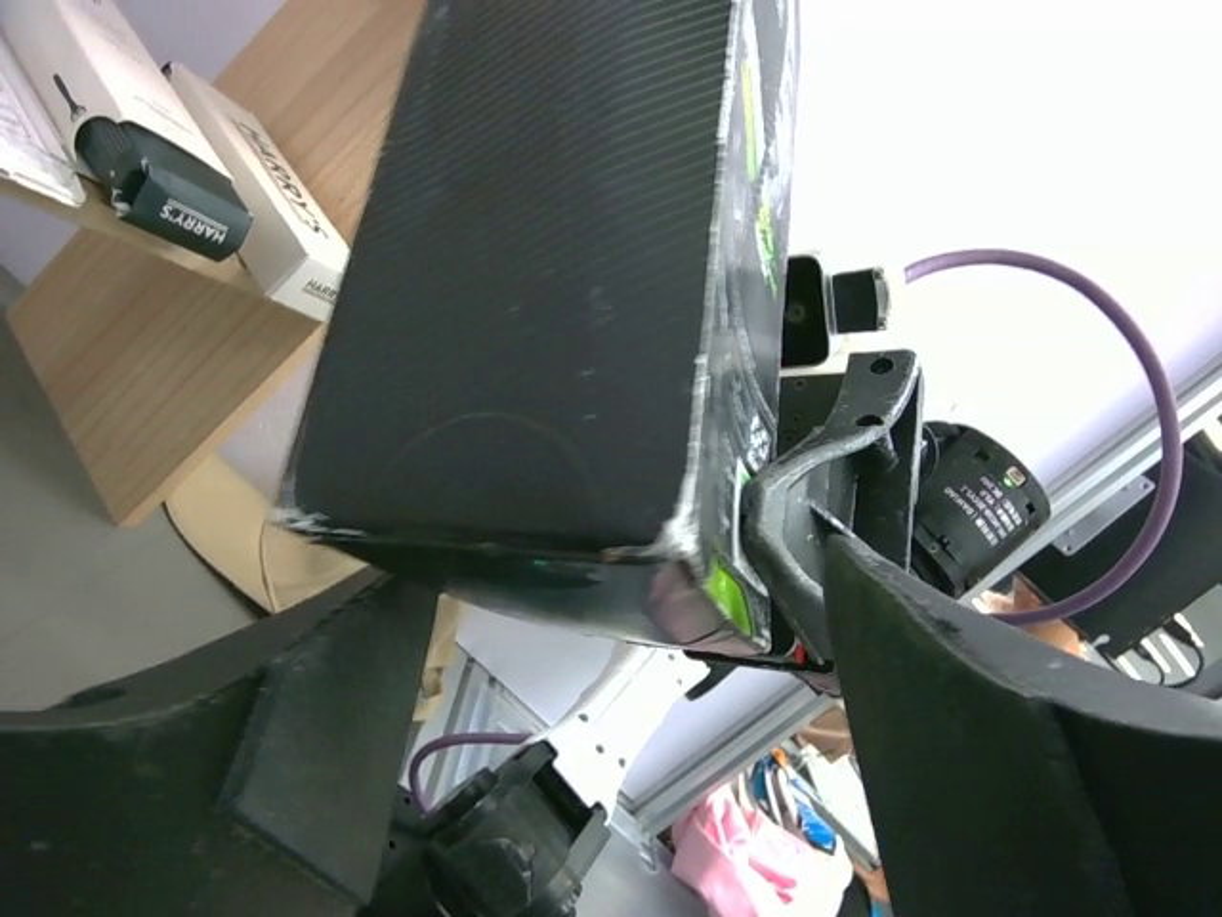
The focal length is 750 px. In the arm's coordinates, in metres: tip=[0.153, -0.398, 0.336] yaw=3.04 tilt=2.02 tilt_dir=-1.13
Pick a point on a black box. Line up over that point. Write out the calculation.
Black box: at (541, 421)
Spot straight below the gripper: (625, 555)
Gap right in the image ≈ -0.032 m
Gap up in the image ≈ -0.053 m (measured in the arm's xy plane; from this camera angle, the point appears above the landing spot)
Image right, in the arm's axes = (cos(yaw), sin(yaw)) = (cos(3.04), sin(3.04)) = (-0.995, 0.101)
Image up, in the arm's axes = (-sin(yaw), cos(yaw)) = (-0.101, -0.995)
Move = gap right × image right + gap up × image up = -0.032 × (-0.995, 0.101) + (-0.053) × (-0.101, -0.995) = (0.037, 0.050) m
Target = tip + move = (0.153, -0.398) + (0.037, 0.050) = (0.190, -0.348) m
Length of the move = √(0.037² + 0.050²) = 0.062 m
Lined up to begin with (within 0.02 m)? 0.062 ≥ 0.02, so no
